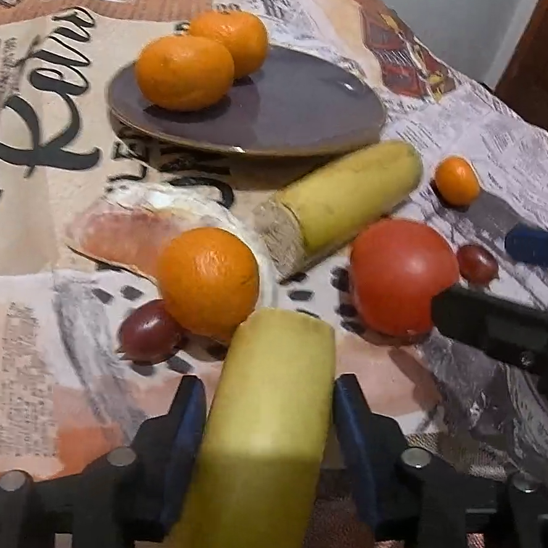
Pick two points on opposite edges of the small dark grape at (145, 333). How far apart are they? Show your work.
Physical size ≈ 2.2 cm
Edges: (130, 312), (165, 361)
Apparent size = √((165 − 130)² + (361 − 312)²) = 60 px
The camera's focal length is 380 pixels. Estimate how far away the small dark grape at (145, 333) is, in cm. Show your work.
Depth = focal length × physical size / apparent size = 380 × 2.2 / 60 = 13.9 cm
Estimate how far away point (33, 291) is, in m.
0.147
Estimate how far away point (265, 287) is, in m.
0.153
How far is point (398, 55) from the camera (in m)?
0.373
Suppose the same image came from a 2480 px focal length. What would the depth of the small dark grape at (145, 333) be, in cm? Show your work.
Depth = focal length × physical size / apparent size = 2480 × 2.2 / 60 = 90.9 cm
